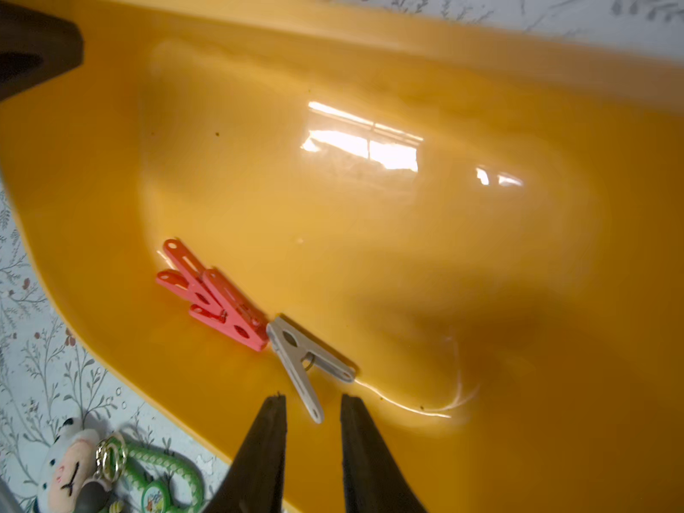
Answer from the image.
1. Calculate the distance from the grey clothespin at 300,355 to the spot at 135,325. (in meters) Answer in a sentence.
The actual distance between the grey clothespin at 300,355 and the spot at 135,325 is close to 0.101 meters.
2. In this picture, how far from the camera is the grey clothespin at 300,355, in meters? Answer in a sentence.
From the lens, the grey clothespin at 300,355 is about 0.160 meters away.
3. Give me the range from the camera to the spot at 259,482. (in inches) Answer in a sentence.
Seen from the camera, the spot at 259,482 lies at a depth of 2.5 inches.
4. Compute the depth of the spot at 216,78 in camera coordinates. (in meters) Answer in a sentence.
Looking through the camera, the spot at 216,78 is about 0.130 meters away.
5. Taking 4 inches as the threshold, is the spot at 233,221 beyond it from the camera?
Yes.
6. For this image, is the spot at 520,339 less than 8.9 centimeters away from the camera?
No.
